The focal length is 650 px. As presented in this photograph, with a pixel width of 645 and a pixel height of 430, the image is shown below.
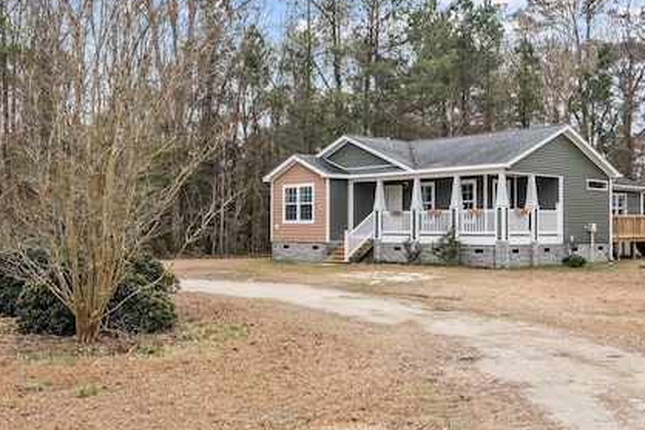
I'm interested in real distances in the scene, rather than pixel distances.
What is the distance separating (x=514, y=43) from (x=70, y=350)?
31.5 m

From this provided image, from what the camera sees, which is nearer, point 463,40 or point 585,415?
point 585,415

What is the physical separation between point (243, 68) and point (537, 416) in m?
25.0

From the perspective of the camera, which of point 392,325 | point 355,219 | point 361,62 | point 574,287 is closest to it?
point 392,325

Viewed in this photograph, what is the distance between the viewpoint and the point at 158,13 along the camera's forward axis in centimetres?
775

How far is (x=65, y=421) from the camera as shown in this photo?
5.04 metres

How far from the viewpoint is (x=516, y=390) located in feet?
19.1

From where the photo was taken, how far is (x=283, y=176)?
952 inches

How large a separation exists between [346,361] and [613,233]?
18.5 metres

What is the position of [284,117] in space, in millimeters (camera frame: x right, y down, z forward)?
(-1793, -4648, 30771)

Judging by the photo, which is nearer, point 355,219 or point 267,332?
point 267,332

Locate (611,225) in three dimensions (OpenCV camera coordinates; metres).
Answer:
(10.10, 0.37, 22.28)

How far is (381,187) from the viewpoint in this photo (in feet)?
71.1

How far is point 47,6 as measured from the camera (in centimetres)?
764

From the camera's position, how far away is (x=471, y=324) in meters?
9.52

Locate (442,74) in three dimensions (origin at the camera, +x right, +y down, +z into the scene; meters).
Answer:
(5.63, -6.61, 29.98)

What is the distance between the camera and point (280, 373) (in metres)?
6.50

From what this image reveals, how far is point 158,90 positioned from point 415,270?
11653 millimetres

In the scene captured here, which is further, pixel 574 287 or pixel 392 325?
pixel 574 287

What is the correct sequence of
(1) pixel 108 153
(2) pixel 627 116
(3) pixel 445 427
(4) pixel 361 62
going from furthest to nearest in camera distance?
1. (2) pixel 627 116
2. (4) pixel 361 62
3. (1) pixel 108 153
4. (3) pixel 445 427

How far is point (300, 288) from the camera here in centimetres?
1438

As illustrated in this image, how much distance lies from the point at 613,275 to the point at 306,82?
1610cm

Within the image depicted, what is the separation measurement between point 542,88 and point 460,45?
5350 millimetres
